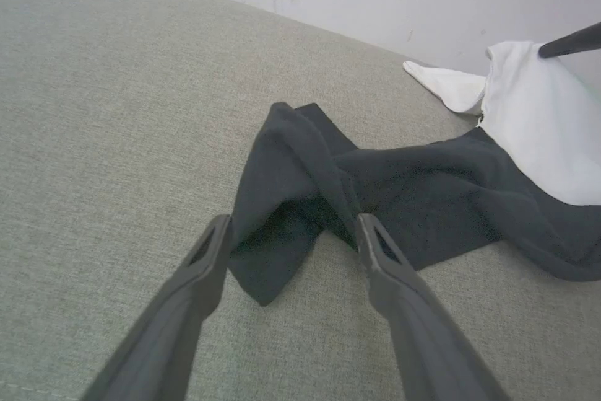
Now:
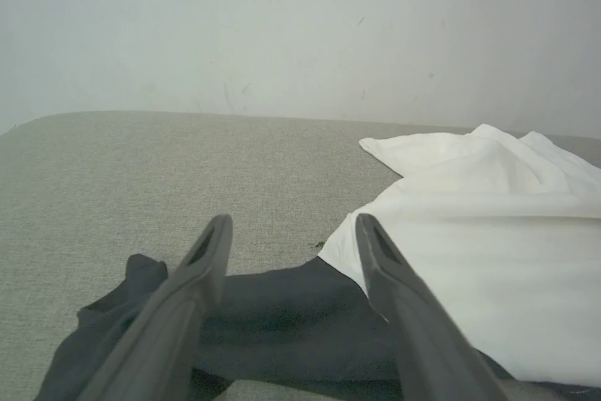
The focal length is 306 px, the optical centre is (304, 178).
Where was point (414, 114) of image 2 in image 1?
[454, 68]
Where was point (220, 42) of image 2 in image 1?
out of view
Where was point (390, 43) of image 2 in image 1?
out of view
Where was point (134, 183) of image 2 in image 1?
[186, 36]
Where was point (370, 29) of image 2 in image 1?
out of view
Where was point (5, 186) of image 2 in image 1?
[62, 11]
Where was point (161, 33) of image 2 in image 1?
out of view
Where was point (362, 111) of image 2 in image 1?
[404, 51]
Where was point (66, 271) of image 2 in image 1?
[121, 84]
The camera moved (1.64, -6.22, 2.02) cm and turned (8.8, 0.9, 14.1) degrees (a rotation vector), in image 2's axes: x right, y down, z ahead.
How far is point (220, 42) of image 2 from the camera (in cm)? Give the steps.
In image 1: out of view, so can't triangulate
Depth: about 53.8 cm
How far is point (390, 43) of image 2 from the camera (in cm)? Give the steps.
In image 1: out of view, so can't triangulate
Depth: about 54.8 cm
